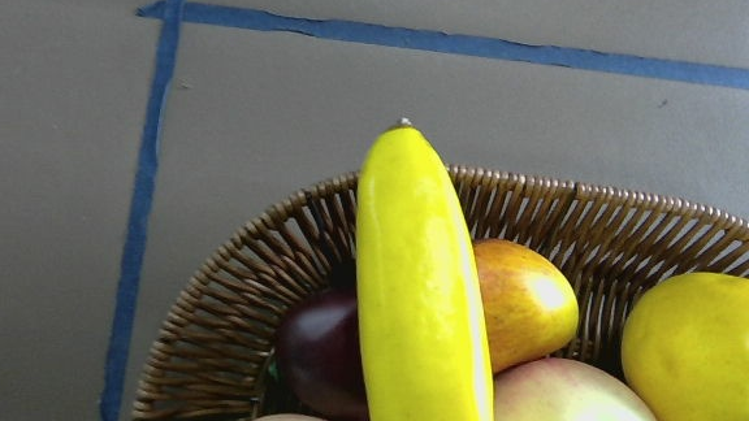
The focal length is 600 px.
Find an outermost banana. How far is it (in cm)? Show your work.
Location: (427, 364)
Endpoints: (361, 345), (484, 328)
Span in the image = sqrt((484 - 361)^2 + (345 - 328)^2) = 124 px
Real span: about 3.9 cm
Distance = focal length * real span / span in the image = 600 * 3.9 / 124 = 18.9 cm
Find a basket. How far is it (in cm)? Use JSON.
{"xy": [617, 241], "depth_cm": 25.8}
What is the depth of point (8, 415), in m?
0.28
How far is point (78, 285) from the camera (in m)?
0.28
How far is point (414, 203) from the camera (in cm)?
19.8
